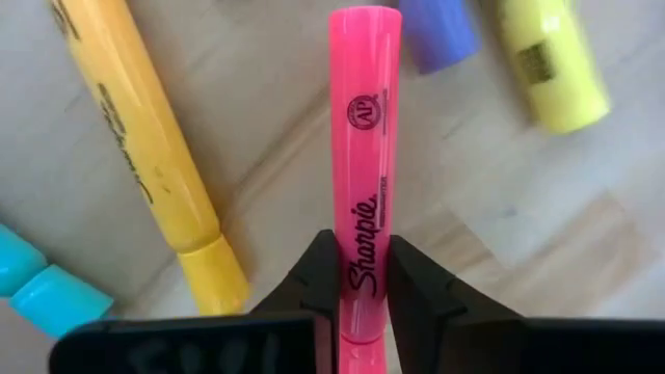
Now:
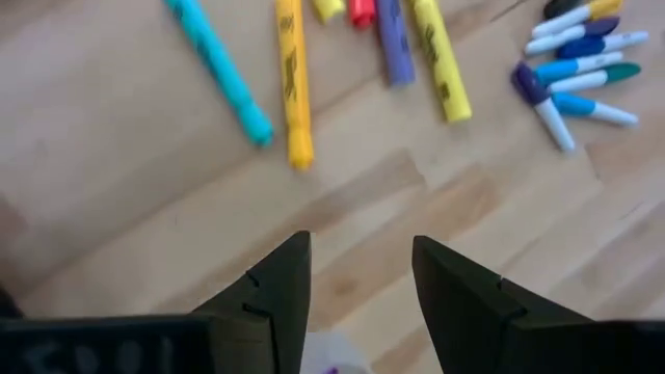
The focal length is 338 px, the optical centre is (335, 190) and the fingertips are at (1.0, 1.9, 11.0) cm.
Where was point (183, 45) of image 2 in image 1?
out of view
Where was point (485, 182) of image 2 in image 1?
[619, 232]
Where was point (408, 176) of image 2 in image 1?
[467, 249]
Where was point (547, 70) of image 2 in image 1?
out of view
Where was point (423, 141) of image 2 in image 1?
[486, 180]
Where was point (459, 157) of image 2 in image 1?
[568, 192]
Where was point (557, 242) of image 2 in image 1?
out of view
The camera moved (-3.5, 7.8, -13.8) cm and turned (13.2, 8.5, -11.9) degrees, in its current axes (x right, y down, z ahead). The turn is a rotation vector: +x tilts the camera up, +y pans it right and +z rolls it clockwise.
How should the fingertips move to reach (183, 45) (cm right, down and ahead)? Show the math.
Match in image 1: out of view, so can't triangulate
Depth ≈ 22.6 cm
Right of the camera ≈ -10.3 cm
Down from the camera ≈ -9.8 cm
From the fingertips = (right, down, depth) - fingertips = (-10.3, -9.8, 22.6) - (1.0, 1.9, 11.0) = (-11.3, -11.7, 11.6) cm
Is that point where the fingertips would close? no
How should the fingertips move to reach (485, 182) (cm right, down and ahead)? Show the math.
Match in image 1: (619, 232)
Lens distortion: small
With the camera's turn undone = (619, 232) rotated by (-13.2, -8.5, 11.9) degrees = (538, 358)
Disparity in y = 358 - 182 = 176 px
Pixels from centre = 358 - 190 = 168 px
Depth = (focal length × move down - pixels from centre × move ahead) / disparity = (338 × 7.8 - 168 × (-13.8)) / 176 = (2636.4 - (-2318.4)) / 176 = 4954.8 / 176 = 28.2 cm
Right of the camera = (x - centre x) × depth / focal length = (485 - 335) × 28.2 / 338 = 12.5 cm
Down from the camera = (y - centre y) × depth / focal length = (182 - 190) × 28.2 / 338 = -0.7 cm
From the fingertips = (right, down, depth) - fingertips = (12.5, -0.7, 28.2) - (1.0, 1.9, 11.0) = (11.5, -2.6, 17.2) cm
Is that point where the fingertips would close? no
